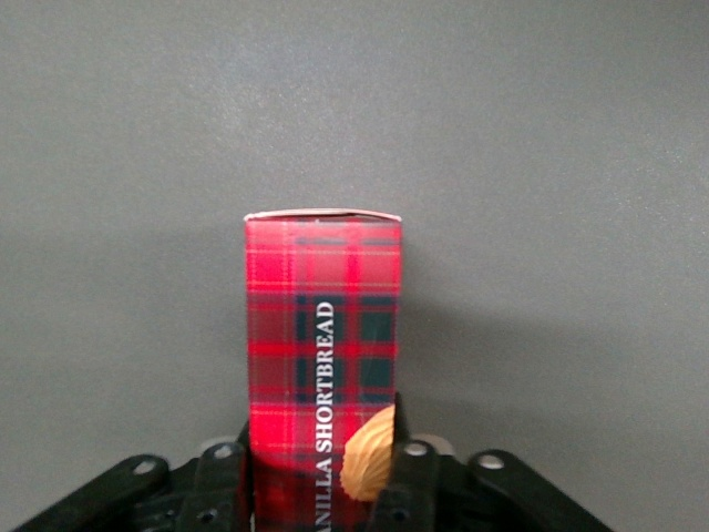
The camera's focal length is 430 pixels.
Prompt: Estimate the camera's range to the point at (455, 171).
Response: ~207mm

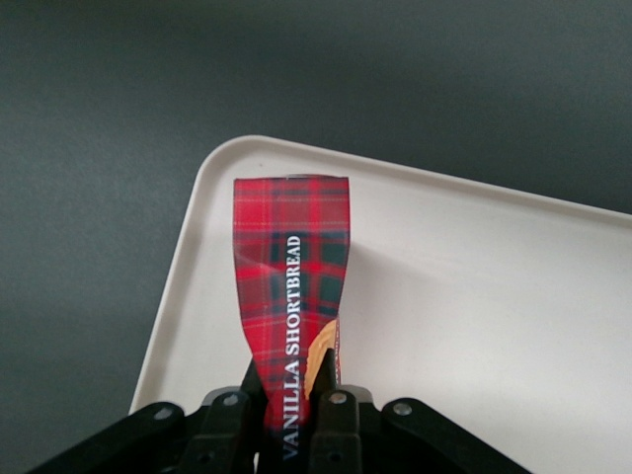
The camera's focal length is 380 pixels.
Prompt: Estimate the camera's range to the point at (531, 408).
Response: ~216mm

